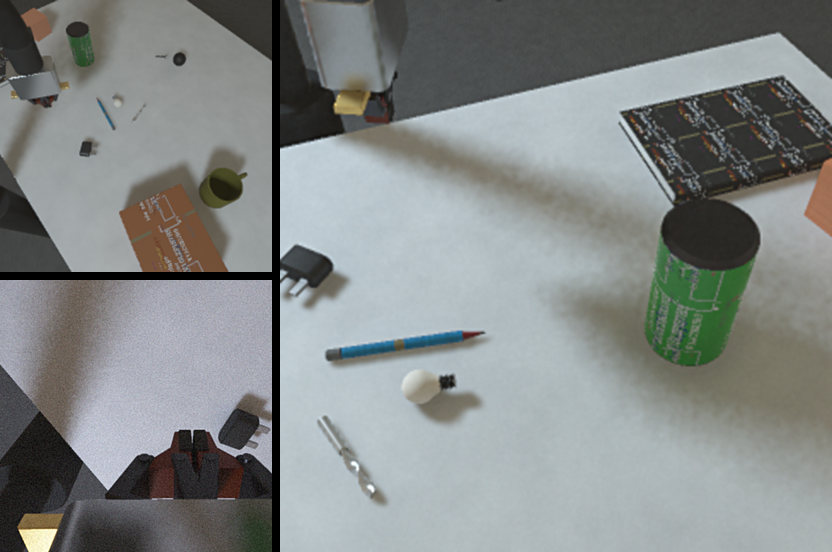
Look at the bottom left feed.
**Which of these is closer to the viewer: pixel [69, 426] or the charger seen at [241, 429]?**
the charger seen at [241, 429]

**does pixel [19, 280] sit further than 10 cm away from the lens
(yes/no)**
yes

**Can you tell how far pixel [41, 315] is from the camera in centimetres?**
24 cm

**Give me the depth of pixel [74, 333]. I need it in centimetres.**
24 cm

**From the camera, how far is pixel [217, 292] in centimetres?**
20 cm

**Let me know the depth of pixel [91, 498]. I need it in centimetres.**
187 cm

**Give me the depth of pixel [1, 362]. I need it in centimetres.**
27 cm

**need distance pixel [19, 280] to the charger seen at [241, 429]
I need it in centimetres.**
23 cm

